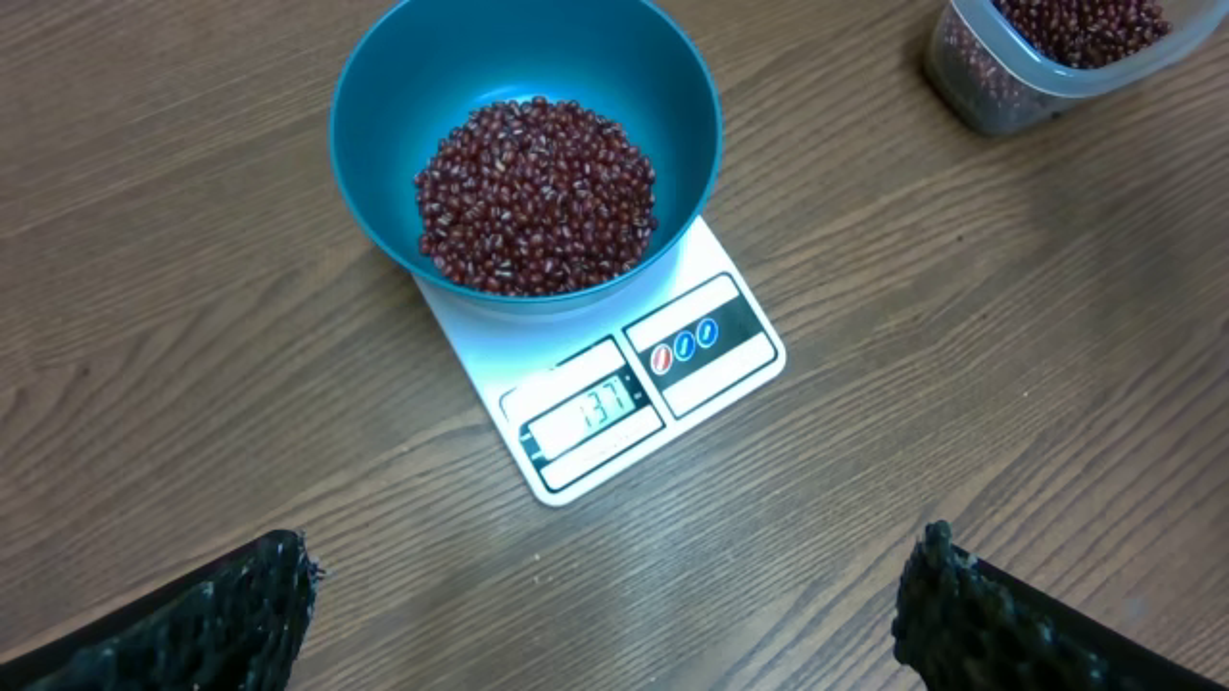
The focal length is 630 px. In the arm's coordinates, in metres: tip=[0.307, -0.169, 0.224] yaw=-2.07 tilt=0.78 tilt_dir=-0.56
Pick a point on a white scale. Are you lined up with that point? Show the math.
White scale: at (600, 377)
Spot straight below the gripper: (584, 557)
Offset right in the image ≈ 0.005 m
Offset up in the image ≈ 0.088 m
Image right, in the arm's axes = (cos(yaw), sin(yaw)) = (cos(-2.07), sin(-2.07)) = (-0.479, -0.878)
Image up, in the arm's axes = (-sin(yaw), cos(yaw)) = (0.878, -0.479)
Move = offset right × image right + offset up × image up = 0.005 × (-0.479, -0.878) + 0.088 × (0.878, -0.479) = (0.075, -0.047) m
Goal = tip + move = (0.307, -0.169) + (0.075, -0.047) = (0.382, -0.216) m
Distance to move = √(0.075² + (-0.047)²) = 0.089 m
Lined up (within 0.02 m)? 0.089 ≥ 0.02, so no
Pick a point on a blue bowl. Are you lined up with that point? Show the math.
Blue bowl: at (454, 56)
Spot straight below the gripper: (584, 557)
Offset right in the image ≈ -0.073 m
Offset up in the image ≈ 0.240 m
Image right, in the arm's axes = (cos(yaw), sin(yaw)) = (cos(-2.07), sin(-2.07)) = (-0.479, -0.878)
Image up, in the arm's axes = (-sin(yaw), cos(yaw)) = (0.878, -0.479)
Move = offset right × image right + offset up × image up = -0.073 × (-0.479, -0.878) + 0.240 × (0.878, -0.479) = (0.246, -0.051) m
Goal = tip + move = (0.307, -0.169) + (0.246, -0.051) = (0.553, -0.220) m
Distance to move = √(0.246² + (-0.051)²) = 0.251 m
Lined up (within 0.02 m)? 0.251 ≥ 0.02, so no
